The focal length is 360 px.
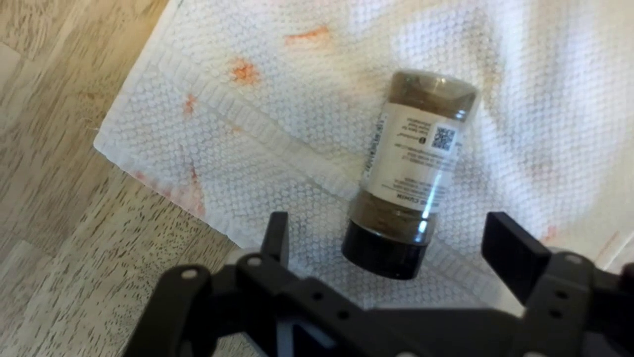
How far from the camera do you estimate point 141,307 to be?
23.8cm

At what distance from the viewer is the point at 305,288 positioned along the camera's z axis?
9.4cm

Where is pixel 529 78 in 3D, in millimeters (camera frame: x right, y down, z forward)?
(122, -60, 210)

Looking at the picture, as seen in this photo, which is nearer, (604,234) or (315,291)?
(315,291)

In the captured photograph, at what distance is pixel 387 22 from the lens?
0.204 m

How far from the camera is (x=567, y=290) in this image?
93 millimetres

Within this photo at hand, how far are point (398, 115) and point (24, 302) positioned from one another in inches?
10.40

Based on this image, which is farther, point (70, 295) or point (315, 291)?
point (70, 295)

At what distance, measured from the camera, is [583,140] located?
0.714ft

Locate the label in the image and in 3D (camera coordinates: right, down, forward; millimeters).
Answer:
(413, 155), at (48, -13, 185)

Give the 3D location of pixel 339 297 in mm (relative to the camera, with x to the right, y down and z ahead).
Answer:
(5, 29, 91)

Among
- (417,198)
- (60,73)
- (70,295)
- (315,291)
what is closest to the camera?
(315,291)

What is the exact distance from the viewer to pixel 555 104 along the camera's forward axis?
0.700 feet

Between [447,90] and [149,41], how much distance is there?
0.540 ft

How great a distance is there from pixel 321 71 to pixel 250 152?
0.207ft

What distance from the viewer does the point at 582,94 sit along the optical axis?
0.212 meters

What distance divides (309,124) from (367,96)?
0.037 meters

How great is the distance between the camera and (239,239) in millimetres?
227
